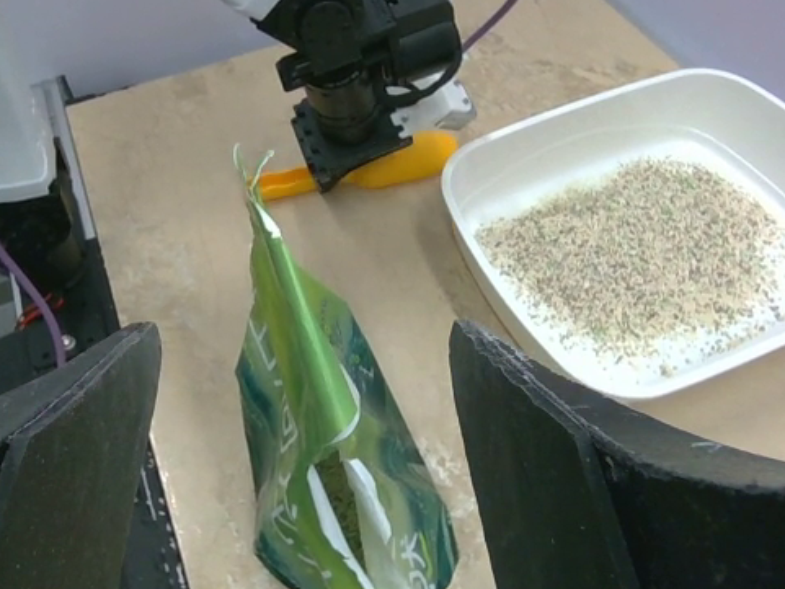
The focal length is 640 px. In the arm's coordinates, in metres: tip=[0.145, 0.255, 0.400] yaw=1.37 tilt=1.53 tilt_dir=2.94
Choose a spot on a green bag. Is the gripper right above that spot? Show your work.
Green bag: at (354, 532)
Going straight down, the gripper lands at: (325, 523)
Error right in the image ≈ 0.013 m
Error up in the image ≈ -0.002 m
Image right, in the arm's axes = (cos(yaw), sin(yaw)) = (cos(1.37), sin(1.37)) = (0.199, 0.980)
Image up, in the arm's axes = (-sin(yaw), cos(yaw)) = (-0.980, 0.199)
Move = error right × image right + error up × image up = 0.013 × (0.199, 0.980) + (-0.002) × (-0.980, 0.199) = (0.005, 0.012) m
New position = tip + move = (0.145, 0.255) + (0.005, 0.012) = (0.150, 0.267) m
Distance to move = √(0.005² + 0.012²) = 0.013 m
Lined up (within 0.02 m)? 0.013 < 0.02, so yes
